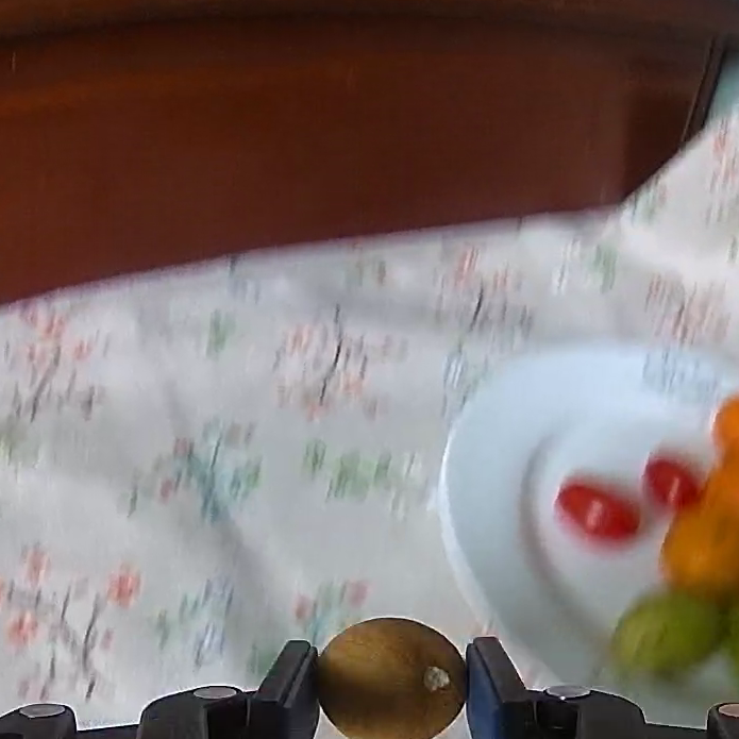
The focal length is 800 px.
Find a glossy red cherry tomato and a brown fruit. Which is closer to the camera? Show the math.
Glossy red cherry tomato: at (594, 507), depth ≈ 27.1 cm
Brown fruit: at (387, 675), depth ≈ 13.7 cm
Depths: 13.7 < 27.1
Closer to the camera: brown fruit
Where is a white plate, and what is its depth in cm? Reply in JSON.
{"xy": [565, 412], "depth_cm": 31.9}
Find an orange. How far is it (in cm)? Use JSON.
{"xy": [712, 556], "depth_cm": 25.0}
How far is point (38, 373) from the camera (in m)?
0.297
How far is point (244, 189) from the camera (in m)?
0.325
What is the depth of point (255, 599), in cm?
24.6
